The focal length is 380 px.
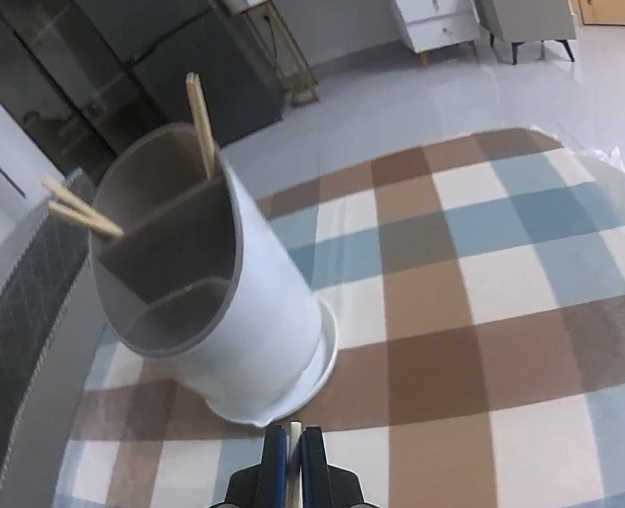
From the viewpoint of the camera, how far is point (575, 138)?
88.2 cm

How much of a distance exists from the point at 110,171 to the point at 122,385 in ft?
0.78

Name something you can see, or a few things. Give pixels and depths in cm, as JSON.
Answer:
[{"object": "checked tablecloth", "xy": [501, 293], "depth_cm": 24.8}, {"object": "white utensil holder", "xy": [235, 305], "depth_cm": 18.1}]

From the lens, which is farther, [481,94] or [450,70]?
[450,70]

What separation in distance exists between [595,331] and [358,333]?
17.1 centimetres

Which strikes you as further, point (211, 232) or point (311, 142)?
point (311, 142)

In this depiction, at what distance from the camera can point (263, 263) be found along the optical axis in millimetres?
198

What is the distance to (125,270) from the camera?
0.742 feet

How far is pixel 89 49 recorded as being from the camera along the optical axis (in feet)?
4.84

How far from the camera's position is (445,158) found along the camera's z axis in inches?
15.38

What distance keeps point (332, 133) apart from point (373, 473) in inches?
53.57

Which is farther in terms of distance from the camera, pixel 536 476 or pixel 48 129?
pixel 48 129

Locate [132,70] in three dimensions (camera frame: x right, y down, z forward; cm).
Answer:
(-80.1, -90.7, 150.0)

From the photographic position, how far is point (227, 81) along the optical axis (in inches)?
63.27

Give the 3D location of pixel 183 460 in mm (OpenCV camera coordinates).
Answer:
(-101, 156, 252)

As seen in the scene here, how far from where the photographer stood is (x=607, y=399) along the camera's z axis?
16.3 cm

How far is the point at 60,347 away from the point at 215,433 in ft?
2.38

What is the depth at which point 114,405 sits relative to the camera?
0.33 meters
